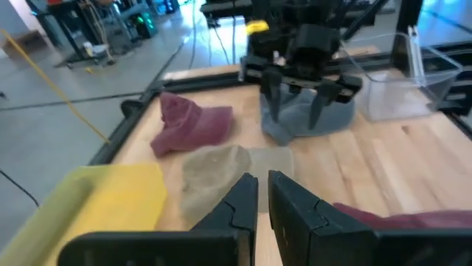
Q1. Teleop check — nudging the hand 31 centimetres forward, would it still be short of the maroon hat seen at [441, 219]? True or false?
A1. False.

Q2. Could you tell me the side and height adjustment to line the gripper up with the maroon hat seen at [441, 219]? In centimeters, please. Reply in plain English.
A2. Just 24.0 centimetres to the right and 14.1 centimetres down.

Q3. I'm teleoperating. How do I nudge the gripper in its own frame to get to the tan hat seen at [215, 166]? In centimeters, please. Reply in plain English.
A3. In the end effector's own frame, reaching the tan hat seen at [215, 166] takes a move of 5.2 centimetres to the left, 14.6 centimetres down and 29.3 centimetres forward.

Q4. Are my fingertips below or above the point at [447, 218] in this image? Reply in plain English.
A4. The fingertips appear above the point at [447, 218] in the image.

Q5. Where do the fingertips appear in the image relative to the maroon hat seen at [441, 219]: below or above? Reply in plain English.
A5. The fingertips appear above the maroon hat seen at [441, 219] in the image.

